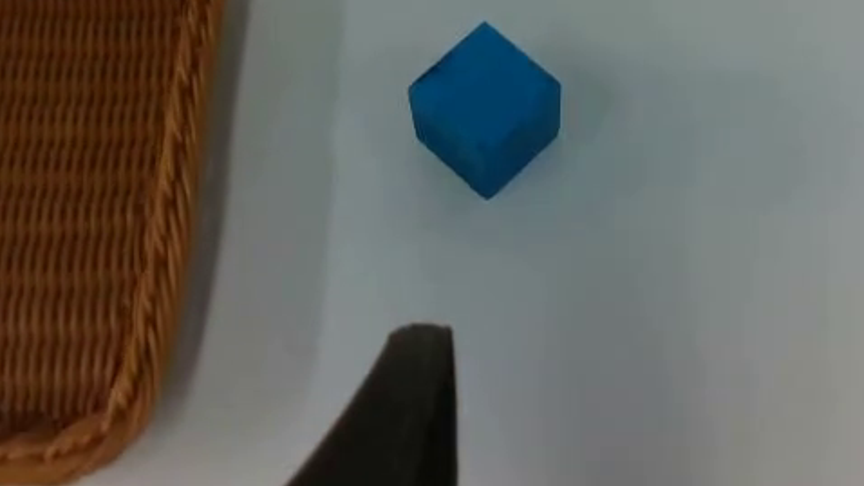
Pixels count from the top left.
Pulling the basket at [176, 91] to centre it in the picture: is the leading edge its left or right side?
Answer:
right
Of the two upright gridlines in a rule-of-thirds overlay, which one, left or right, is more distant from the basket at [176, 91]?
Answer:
right
